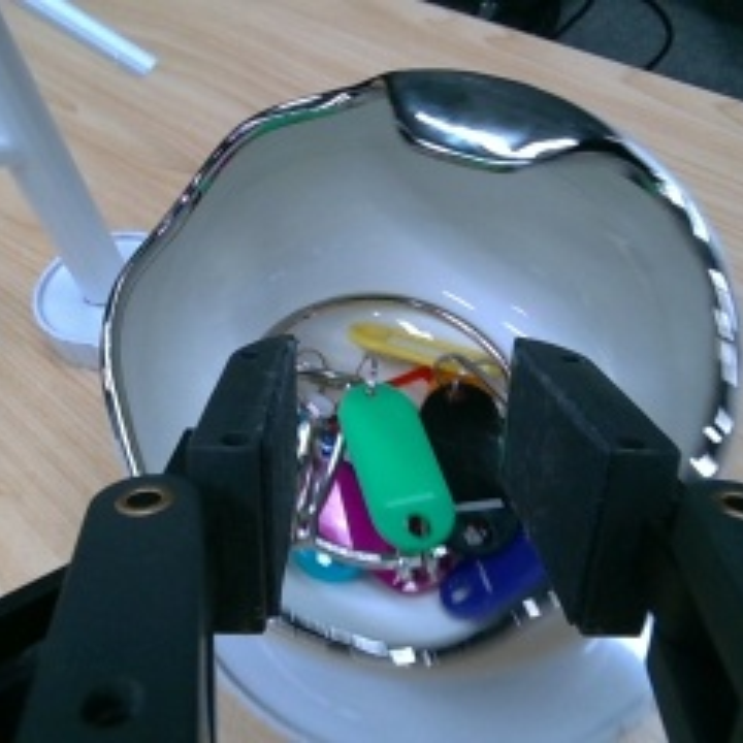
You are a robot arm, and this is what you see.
> What is the 3D position of the green tag relative to the camera, given as x, y, z in centimeters with axes x right, y down, z forward?
(1.2, 2.4, 16.8)
